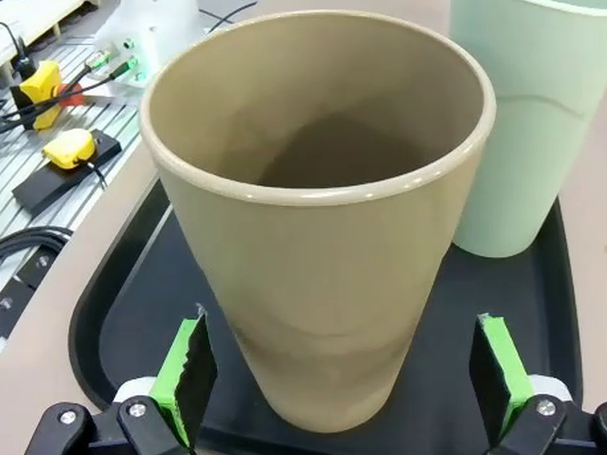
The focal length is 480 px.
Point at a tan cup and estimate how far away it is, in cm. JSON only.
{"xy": [321, 220], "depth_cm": 8.7}
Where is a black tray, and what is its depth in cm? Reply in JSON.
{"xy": [546, 285], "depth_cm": 25.1}
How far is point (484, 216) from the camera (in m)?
0.249
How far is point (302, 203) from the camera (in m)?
0.084
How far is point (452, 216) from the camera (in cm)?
10.9
